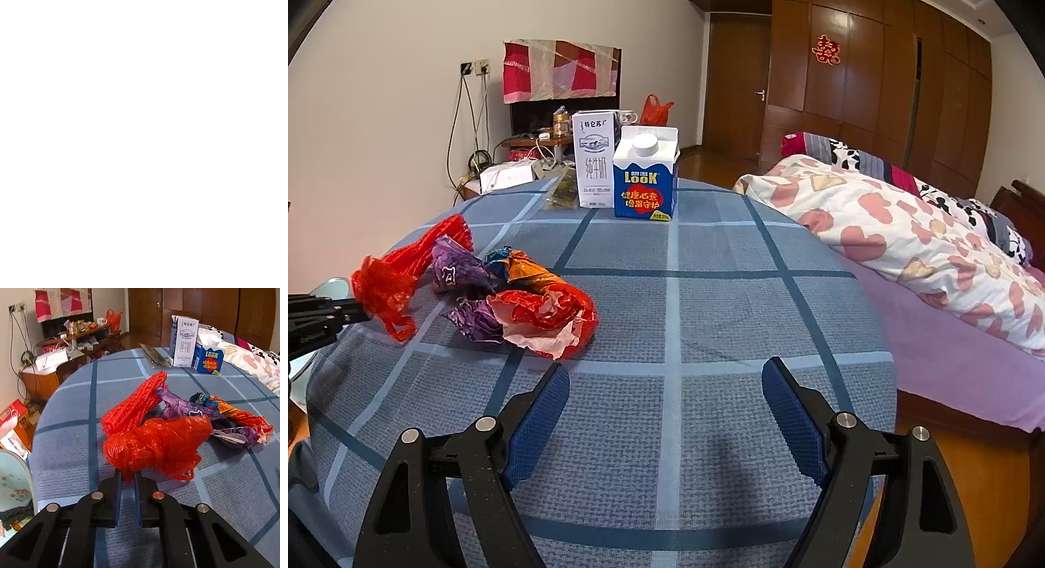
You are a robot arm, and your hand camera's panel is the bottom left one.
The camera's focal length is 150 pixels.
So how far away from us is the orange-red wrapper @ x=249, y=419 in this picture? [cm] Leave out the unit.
18.2

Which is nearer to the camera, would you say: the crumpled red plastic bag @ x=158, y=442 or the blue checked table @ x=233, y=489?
crumpled red plastic bag

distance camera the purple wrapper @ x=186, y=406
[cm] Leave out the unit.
16.9

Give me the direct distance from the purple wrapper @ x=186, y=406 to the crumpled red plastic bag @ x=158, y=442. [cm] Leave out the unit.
8.8

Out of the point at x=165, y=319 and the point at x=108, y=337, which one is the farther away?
point at x=165, y=319

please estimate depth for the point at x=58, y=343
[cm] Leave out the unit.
99.0

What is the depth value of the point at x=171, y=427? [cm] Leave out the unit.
10.8

